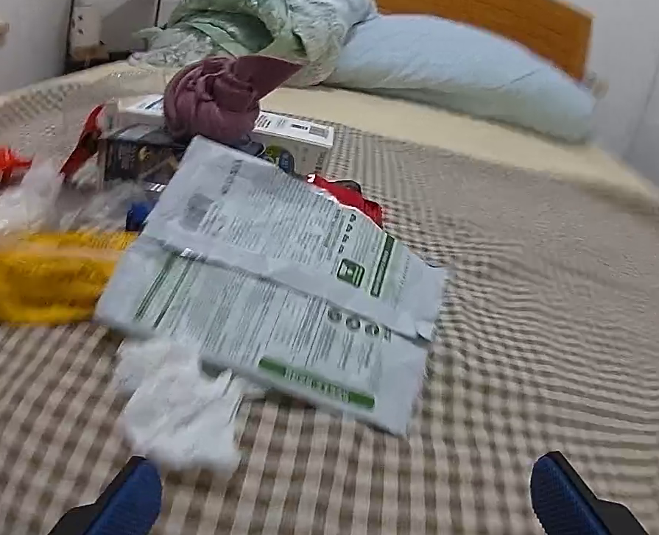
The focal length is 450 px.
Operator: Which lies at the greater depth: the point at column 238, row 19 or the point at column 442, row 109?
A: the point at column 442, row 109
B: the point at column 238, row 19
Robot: A
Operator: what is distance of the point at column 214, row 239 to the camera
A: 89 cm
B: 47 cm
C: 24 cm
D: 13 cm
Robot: C
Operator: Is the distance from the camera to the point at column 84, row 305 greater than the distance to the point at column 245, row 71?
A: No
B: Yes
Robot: A
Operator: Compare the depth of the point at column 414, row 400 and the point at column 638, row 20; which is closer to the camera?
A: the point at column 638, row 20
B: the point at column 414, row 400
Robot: B
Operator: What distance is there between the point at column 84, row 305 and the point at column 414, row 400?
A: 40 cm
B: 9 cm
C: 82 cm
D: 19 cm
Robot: D
